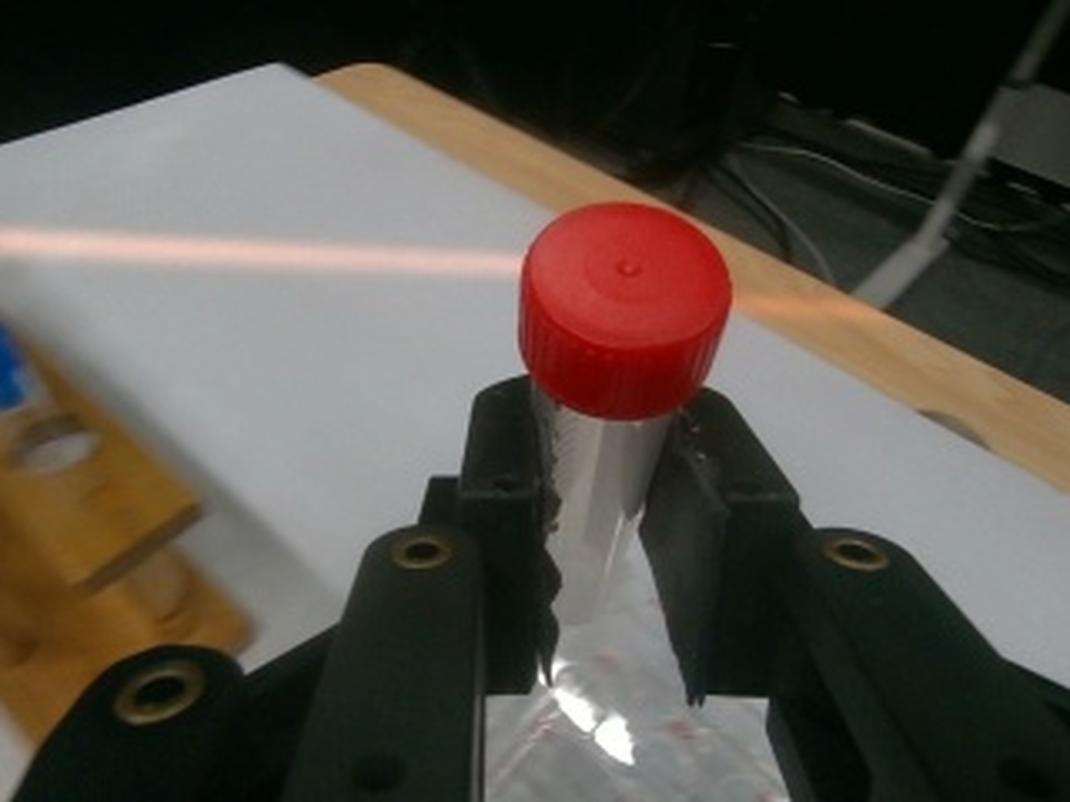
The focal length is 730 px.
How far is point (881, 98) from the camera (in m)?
1.920
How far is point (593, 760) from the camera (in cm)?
23.2
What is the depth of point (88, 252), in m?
0.399
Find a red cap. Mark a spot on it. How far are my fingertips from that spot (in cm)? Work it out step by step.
Where the fingertips would meet: pixel (581, 442), depth ≈ 11.2 cm
Red cap: pixel (626, 285), depth ≈ 6.1 cm
Ahead = object depth − fingertip depth = 6.1 − 11.2 = -5.1 cm
Right of the fingertips ≈ 0.0 cm
Down from the fingertips ≈ -1.6 cm
Distance = √(ahead² + right² + down²) = √((-5.1)² + 0.0² + (-1.6)²) = 5.3 cm
